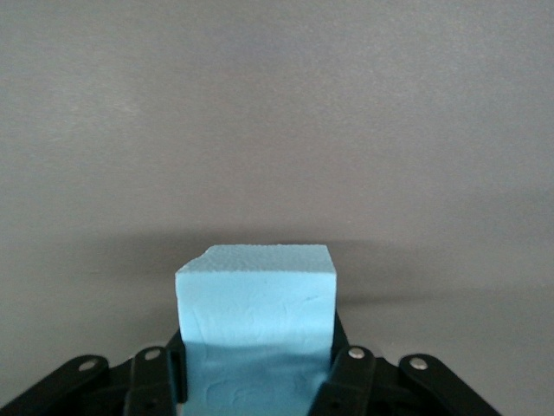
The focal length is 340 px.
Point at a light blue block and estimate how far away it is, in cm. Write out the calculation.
Pixel: (256, 303)
Opposite edges: (181, 330), (332, 330)
Size in the image = 332 - 181 = 151 px
Real size ≈ 5.3 cm
Distance from the camera = focal length * real size / size in the image = 340 * 5.3 / 151 = 11.9 cm
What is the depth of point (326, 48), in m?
0.194
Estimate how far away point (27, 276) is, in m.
0.226
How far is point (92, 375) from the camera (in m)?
0.105
